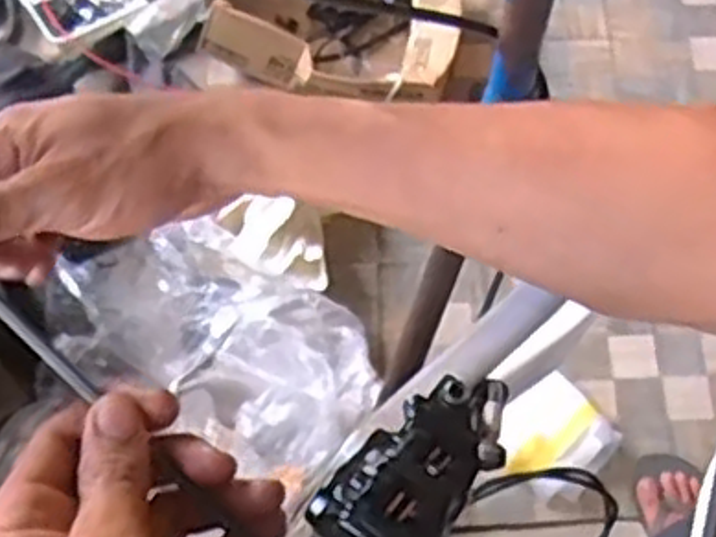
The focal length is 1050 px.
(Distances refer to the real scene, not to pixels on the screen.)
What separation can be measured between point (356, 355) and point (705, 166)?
1.10 metres

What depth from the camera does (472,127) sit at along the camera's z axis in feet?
1.33

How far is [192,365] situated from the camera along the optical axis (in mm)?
1441

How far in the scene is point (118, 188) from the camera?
1.383 feet

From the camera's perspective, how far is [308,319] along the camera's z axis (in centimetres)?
148.6

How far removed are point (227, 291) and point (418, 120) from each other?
3.594 ft

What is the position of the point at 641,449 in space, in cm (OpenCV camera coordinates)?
(38.7, 24.8, 141.4)

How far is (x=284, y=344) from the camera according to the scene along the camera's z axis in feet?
4.65

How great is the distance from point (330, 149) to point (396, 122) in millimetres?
29

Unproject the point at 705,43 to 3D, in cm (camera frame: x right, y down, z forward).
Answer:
(58.3, -37.9, 171.5)

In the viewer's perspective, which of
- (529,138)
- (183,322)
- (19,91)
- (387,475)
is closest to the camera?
(387,475)

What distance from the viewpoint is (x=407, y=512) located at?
0.34m

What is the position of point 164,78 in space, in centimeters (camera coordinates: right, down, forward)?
(-30.7, -30.6, 172.3)

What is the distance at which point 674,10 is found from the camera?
5.790 ft

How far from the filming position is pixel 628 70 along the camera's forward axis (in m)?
1.70

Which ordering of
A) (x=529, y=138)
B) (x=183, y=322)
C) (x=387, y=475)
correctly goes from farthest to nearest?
(x=183, y=322), (x=529, y=138), (x=387, y=475)

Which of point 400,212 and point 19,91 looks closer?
point 400,212

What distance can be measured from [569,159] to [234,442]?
3.551 ft

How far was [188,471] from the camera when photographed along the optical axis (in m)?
0.39

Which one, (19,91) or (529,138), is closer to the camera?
(529,138)

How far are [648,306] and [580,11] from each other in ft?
4.66

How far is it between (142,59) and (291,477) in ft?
2.35

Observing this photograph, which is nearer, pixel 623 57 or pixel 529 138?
pixel 529 138
